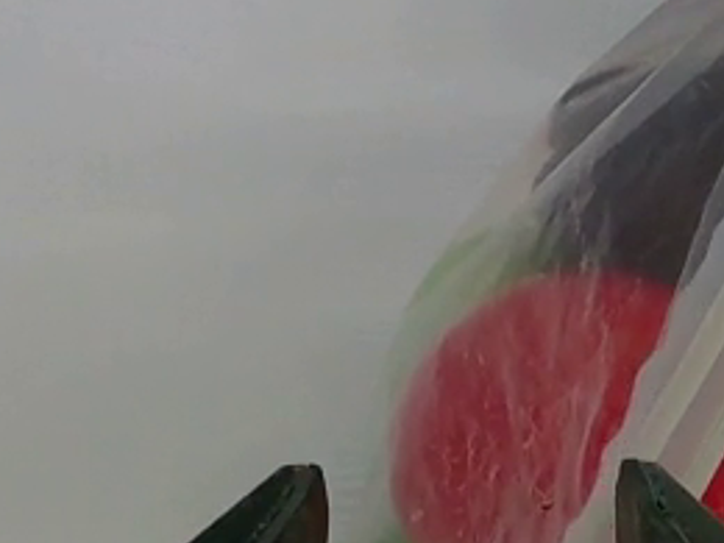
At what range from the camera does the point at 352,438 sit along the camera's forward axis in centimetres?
41.5

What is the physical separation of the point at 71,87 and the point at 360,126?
13.0 centimetres

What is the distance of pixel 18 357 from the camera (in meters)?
0.434

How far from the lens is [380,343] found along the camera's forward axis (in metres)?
0.436

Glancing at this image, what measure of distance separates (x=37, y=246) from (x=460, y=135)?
0.186 m

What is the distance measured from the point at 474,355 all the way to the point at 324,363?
220 millimetres

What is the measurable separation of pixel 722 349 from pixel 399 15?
40.1cm

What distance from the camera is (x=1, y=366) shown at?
432mm

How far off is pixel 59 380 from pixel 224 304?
69 millimetres

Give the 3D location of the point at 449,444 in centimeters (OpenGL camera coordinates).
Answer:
(1.8, -3.5, -21.7)

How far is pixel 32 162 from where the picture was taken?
48.2cm

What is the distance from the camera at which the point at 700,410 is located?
5.93 inches

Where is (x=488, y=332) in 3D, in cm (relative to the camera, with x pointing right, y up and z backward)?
(2.5, -1.2, -21.5)

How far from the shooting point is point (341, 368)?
43.1 cm

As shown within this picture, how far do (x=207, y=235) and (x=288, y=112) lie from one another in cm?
7.2

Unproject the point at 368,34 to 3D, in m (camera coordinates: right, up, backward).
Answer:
(0.004, 0.110, -0.520)

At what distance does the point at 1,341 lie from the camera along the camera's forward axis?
1.436ft

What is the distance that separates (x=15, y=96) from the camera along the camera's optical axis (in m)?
0.500
